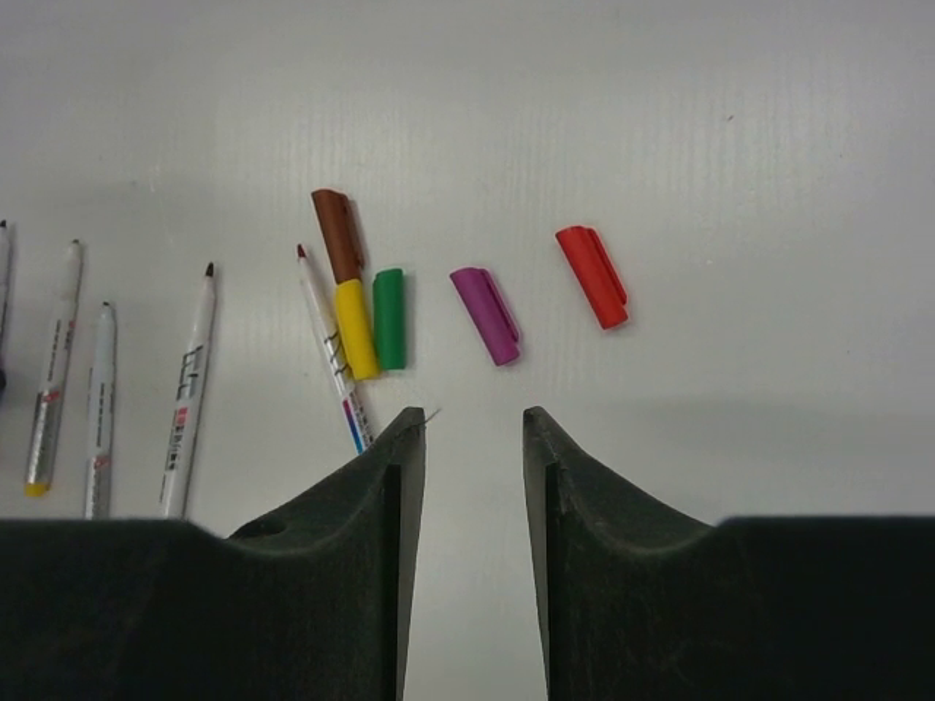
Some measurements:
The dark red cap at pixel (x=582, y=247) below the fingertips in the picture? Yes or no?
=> No.
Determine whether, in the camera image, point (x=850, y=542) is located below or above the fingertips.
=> Below.
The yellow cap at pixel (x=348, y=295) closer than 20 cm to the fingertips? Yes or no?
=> Yes.
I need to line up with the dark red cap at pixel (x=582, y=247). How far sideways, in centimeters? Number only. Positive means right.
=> +4.1
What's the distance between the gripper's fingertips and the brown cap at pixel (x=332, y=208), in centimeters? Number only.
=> 13.6
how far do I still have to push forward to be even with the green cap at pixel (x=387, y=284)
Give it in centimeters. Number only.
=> 9.1
